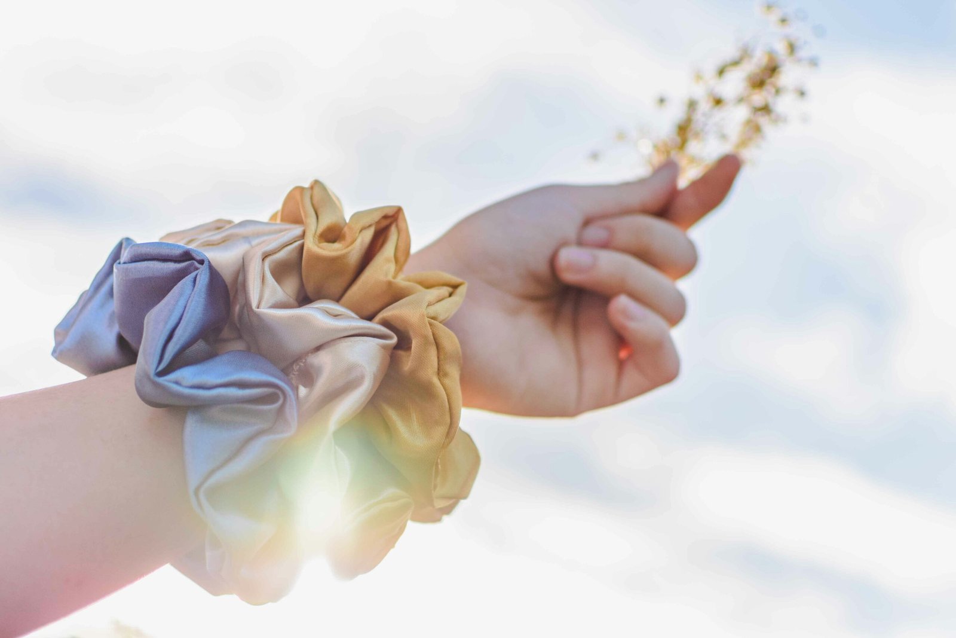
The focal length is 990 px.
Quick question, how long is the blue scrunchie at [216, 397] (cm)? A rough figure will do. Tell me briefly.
Lengthwise, the blue scrunchie at [216, 397] comes in at around 12 centimetres.
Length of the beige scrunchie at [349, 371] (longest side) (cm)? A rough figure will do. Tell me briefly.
End to end, the beige scrunchie at [349, 371] spans about 12 centimetres.
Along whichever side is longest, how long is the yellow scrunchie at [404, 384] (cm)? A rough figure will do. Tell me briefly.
Lengthwise, the yellow scrunchie at [404, 384] comes in at around 10 centimetres.
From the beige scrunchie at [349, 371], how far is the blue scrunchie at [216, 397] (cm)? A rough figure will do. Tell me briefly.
Straight-line distance, the beige scrunchie at [349, 371] to the blue scrunchie at [216, 397]: 4 centimetres.
